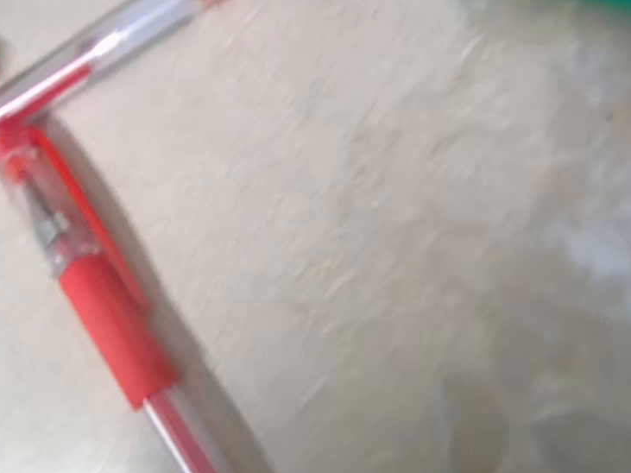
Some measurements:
In this image, the depth of the table at x=295, y=181 is roughly 0.112m.
The picture puts the cap at x=40, y=199 at a depth of 0.116m.
Along the camera's viewing axis, the crossing pen at x=114, y=30 is 0.119m out.
A straight line from the cap at x=40, y=199 to the crossing pen at x=114, y=30 would be 0.036m long.
